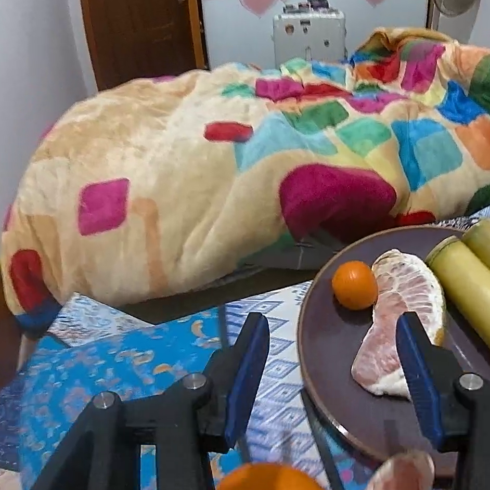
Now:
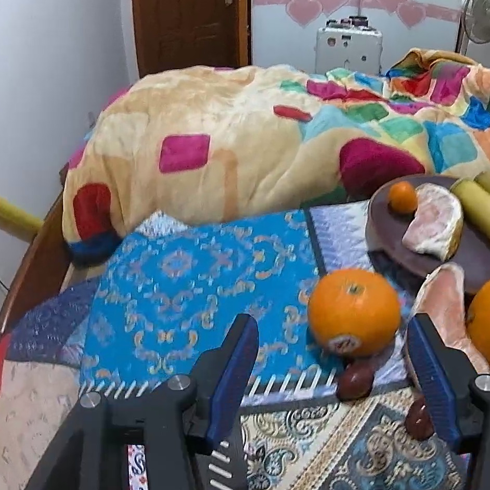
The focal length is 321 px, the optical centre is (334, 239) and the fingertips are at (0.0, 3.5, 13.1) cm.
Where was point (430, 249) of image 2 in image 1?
[393, 390]
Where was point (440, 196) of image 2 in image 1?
[411, 280]
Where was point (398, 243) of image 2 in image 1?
[345, 378]
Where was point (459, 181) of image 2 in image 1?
[440, 243]
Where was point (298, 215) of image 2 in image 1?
[210, 321]
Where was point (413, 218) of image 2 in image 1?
[370, 324]
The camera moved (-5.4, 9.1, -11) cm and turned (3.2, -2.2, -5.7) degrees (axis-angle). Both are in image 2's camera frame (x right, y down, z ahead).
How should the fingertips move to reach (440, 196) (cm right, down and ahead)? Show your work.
In image 1: (411, 280)
Lens distortion: small
Corrected for the turn = (411, 280) rotated by (-3.2, 2.2, 5.7) degrees = (419, 307)
Disparity in y = 307 - 196 = 111 px
Pixels from centre = 307 - 239 = 68 px
Depth = (focal length * move down - pixels from centre * move ahead) / disparity = (321 * 9.1 - 68 * (-11)) / 111 = (2921.1 - (-748)) / 111 = 3669.1 / 111 = 33.1 cm
Right of the camera ~ 11.4 cm
Down from the camera ~ -4.6 cm
Offset = (right, down, depth) - fingertips = (11.4, -4.6, 33.1) - (0.0, 3.5, 13.1) = (11.4, -8.1, 20.0) cm
Between the fingers? no
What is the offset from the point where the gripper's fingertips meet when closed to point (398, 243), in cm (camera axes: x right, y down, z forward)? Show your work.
In image 1: (345, 378)
Lens distortion: small
Corrected for the turn = (345, 378) rotated by (-3.2, 2.2, 5.7) degrees = (343, 401)
Disparity in y = 401 - 243 = 158 px
Pixels from centre = 401 - 239 = 162 px
Depth = (focal length * move down - pixels from centre * move ahead) / disparity = (321 * 9.1 - 162 * (-11)) / 158 = (2921.1 - (-1782)) / 158 = 4703.1 / 158 = 29.8 cm
Right of the camera = (x - centre x) * depth / focal length = (398 - 334) * 29.8 / 321 = 5.9 cm
Down from the camera = (y - centre y) * depth / focal length = (243 - 239) * 29.8 / 321 = 0.4 cm
Offset = (right, down, depth) - fingertips = (5.9, 0.4, 29.8) - (0.0, 3.5, 13.1) = (5.9, -3.1, 16.7) cm
Between the fingers? no
